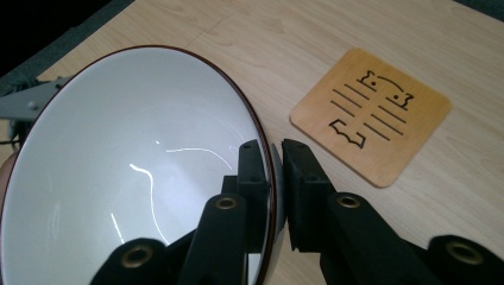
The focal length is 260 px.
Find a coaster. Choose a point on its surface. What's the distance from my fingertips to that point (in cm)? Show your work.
Where the fingertips would meet: pixel (272, 157), depth ≈ 11.2 cm
Coaster: pixel (370, 113), depth ≈ 31.0 cm
Forward = object depth − fingertip depth = 31.0 − 11.2 = 19.8 cm
Right of the fingertips ≈ 13.4 cm
Down from the fingertips ≈ -4.1 cm
Total distance = √(forward² + right² + down²) = √(19.8² + 13.4² + (-4.1)²) = 24.3 cm
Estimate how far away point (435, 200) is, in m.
0.270
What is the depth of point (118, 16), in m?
0.431
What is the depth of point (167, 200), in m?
0.188
